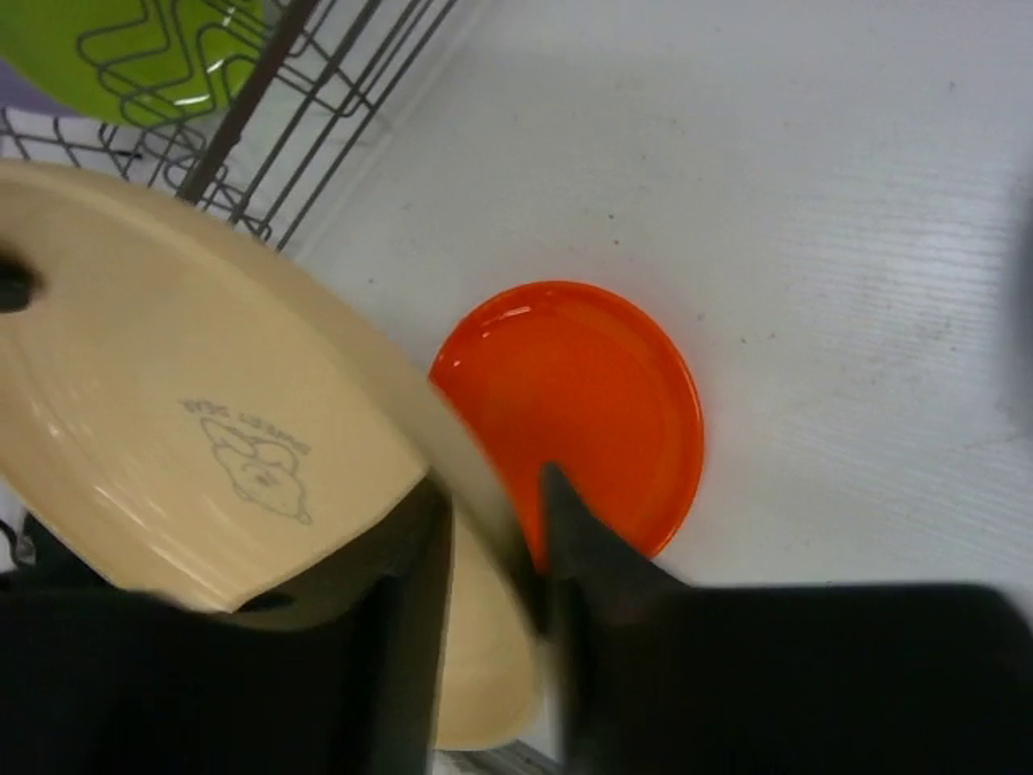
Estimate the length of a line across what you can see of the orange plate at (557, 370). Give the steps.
Real size ≈ 14.3 cm
Edges: (511, 289), (660, 547)
Apparent size = √((660 − 511)² + (547 − 289)²) = 298 px
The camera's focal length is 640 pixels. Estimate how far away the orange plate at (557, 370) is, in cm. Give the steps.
Distance = focal length × real size ÷ apparent size = 640 × 14.3 ÷ 298 = 30.7 cm
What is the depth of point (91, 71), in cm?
38.1
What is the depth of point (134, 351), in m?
0.174
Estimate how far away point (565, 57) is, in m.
0.320
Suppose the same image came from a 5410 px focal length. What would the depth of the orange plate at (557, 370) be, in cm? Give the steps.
Distance = focal length × real size ÷ apparent size = 5410 × 14.3 ÷ 298 = 259.6 cm
